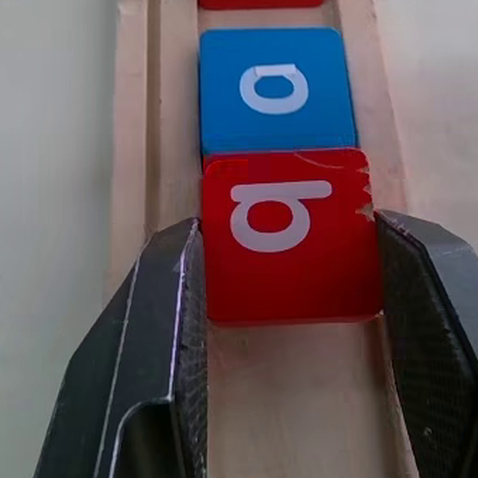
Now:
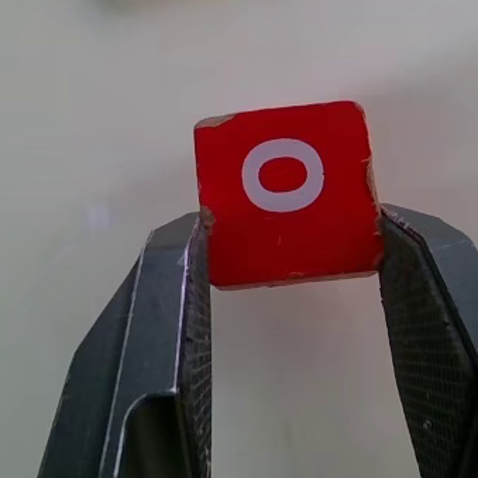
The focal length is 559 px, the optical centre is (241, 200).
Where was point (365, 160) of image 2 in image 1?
moved
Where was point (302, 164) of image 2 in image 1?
moved
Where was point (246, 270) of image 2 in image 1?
moved
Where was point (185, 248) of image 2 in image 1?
on the gripper
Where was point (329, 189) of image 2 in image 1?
moved
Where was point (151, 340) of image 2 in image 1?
on the gripper
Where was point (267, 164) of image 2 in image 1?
moved
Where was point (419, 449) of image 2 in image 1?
on the gripper
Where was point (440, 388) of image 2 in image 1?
on the gripper
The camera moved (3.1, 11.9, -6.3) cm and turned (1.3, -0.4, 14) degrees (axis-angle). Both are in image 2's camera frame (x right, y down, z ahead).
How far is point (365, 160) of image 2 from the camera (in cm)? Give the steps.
In image 1: it moved, so can't triangulate
Depth by eye ≈ 10.1 cm
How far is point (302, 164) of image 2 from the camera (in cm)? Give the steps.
In image 1: it moved, so can't triangulate
Depth by eye ≈ 10.2 cm
